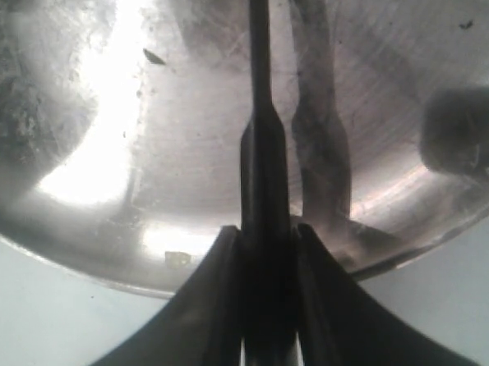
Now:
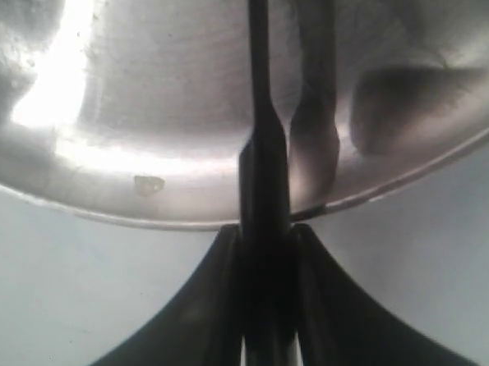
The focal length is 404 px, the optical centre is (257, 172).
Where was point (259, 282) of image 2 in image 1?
on the gripper
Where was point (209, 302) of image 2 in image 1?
on the gripper
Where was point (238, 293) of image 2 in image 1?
on the gripper
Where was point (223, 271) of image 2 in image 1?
on the gripper
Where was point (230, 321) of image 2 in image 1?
on the gripper
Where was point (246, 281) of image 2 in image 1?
on the gripper
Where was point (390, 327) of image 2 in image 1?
on the gripper
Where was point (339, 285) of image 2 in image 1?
on the gripper
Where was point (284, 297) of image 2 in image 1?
on the gripper
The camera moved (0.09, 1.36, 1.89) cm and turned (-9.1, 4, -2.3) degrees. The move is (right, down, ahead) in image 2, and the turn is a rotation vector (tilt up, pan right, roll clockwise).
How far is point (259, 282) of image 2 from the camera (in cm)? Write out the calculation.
Match in image 1: it moves with the camera, so can't triangulate
Depth by eye: about 9.7 cm
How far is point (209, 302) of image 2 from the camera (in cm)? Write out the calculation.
Match in image 1: it moves with the camera, so can't triangulate
Depth by eye: about 7.8 cm
